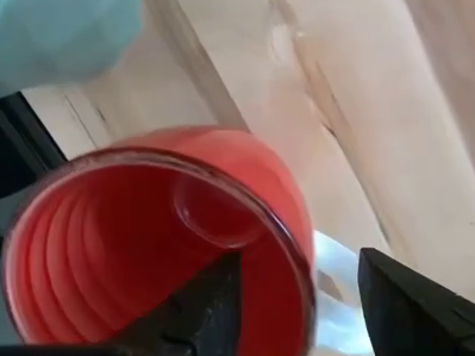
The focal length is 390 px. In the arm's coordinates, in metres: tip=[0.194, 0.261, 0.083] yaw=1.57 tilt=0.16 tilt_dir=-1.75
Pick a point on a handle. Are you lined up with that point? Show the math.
Handle: at (341, 324)
Spot straight below the gripper: (305, 266)
Error right in the picture ≈ 0.012 m
Error up in the picture ≈ -0.026 m
Picture right, in the arm's axes = (cos(yaw), sin(yaw)) = (cos(1.57), sin(1.57)) = (0.001, 1.000)
Picture up, in the arm's axes = (-sin(yaw), cos(yaw)) = (-1.000, 0.001)
Move = error right · picture right + error up · picture up = 0.012 · (0.001, 1.000) + (-0.026) · (-1.000, 0.001) = (0.026, 0.012) m
New position = tip + move = (0.194, 0.261) + (0.026, 0.012) = (0.220, 0.273) m
Length of the move = √(0.026² + 0.012²) = 0.029 m
Lined up (within 0.02 m)? 0.029 ≥ 0.02, so no
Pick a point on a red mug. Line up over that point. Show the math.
Red mug: at (98, 205)
Spot straight below the gripper: (305, 266)
Error right in the picture ≈ -0.070 m
Error up in the picture ≈ 0.009 m
Picture right, in the arm's axes = (cos(yaw), sin(yaw)) = (cos(1.57), sin(1.57)) = (0.001, 1.000)
Picture up, in the arm's axes = (-sin(yaw), cos(yaw)) = (-1.000, 0.001)
Move = error right · picture right + error up · picture up = -0.070 · (0.001, 1.000) + 0.009 · (-1.000, 0.001) = (-0.009, -0.070) m
New position = tip + move = (0.194, 0.261) + (-0.009, -0.070) = (0.185, 0.191) m
Length of the move = √((-0.009)² + (-0.070)²) = 0.071 m
Lined up to begin with (within 0.02 m)? 0.071 ≥ 0.02, so no
